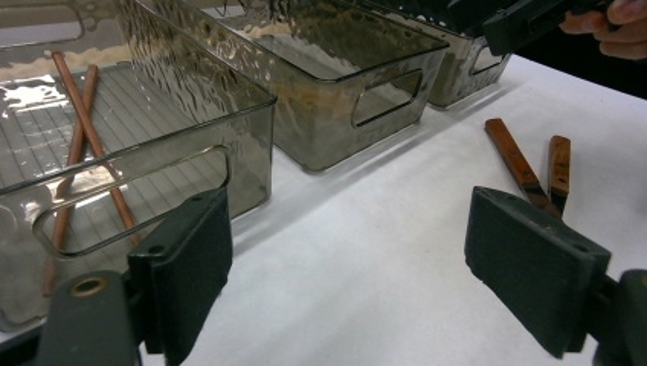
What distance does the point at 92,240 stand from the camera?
0.602 ft

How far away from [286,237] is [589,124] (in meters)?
0.378

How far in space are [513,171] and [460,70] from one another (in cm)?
11.7

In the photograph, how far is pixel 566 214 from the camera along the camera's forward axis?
9.84 inches

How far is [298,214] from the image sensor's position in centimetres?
22.0

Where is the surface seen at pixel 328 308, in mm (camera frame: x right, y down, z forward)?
(4, 66, 173)

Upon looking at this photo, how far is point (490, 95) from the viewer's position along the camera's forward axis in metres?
0.396

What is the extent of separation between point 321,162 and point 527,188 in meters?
0.161

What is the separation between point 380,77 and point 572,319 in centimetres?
19.7

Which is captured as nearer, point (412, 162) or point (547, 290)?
point (547, 290)

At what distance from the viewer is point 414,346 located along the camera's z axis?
6.40 inches

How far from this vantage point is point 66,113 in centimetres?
27.0

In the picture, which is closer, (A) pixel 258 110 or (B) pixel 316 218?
(A) pixel 258 110

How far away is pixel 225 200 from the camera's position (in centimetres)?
9.4

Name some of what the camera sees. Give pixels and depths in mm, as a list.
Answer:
- wooden handles (515,156): 281 mm

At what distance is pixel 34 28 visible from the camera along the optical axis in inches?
11.44

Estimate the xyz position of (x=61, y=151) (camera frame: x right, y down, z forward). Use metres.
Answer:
(-0.187, -0.022, 0.235)

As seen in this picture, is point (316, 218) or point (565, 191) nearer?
point (316, 218)
